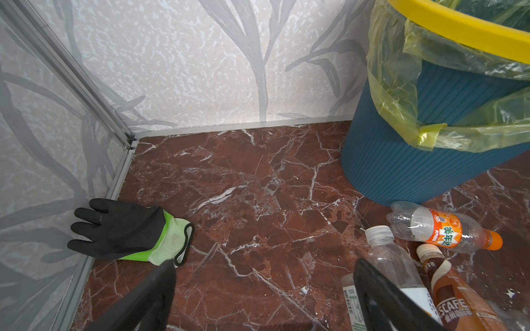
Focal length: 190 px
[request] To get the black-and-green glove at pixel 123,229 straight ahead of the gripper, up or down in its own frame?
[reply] down
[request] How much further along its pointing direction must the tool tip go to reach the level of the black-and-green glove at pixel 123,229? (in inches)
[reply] 8.0 in
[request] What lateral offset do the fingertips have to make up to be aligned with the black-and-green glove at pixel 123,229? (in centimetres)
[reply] left: 26.0 cm
